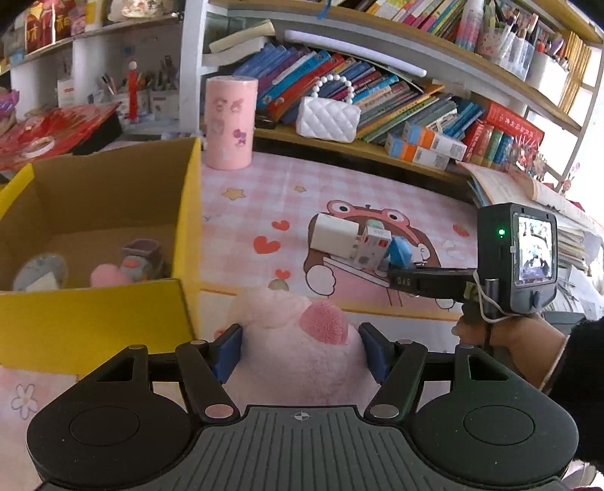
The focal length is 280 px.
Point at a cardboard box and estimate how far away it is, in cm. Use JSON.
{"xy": [397, 148], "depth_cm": 55.1}
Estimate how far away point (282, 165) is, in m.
0.515
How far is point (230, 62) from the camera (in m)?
0.460
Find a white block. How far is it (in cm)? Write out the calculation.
Pixel: (334, 236)
Edge pixels: (313, 230), (354, 241)
Size in the image = sqrt((354 - 313)^2 + (241 - 230)^2) = 42 px
True size ≈ 5.0 cm
Depth = focal length * true size / size in the image = 280 * 5.0 / 42 = 33.3 cm
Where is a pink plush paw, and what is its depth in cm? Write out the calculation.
Pixel: (324, 321)
Edge pixels: (302, 313), (347, 330)
Size in the image = sqrt((347 - 302)^2 + (330 - 313)^2) = 48 px
True size ≈ 2.1 cm
Depth = focal length * true size / size in the image = 280 * 2.1 / 48 = 12.2 cm
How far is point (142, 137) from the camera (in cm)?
56.5
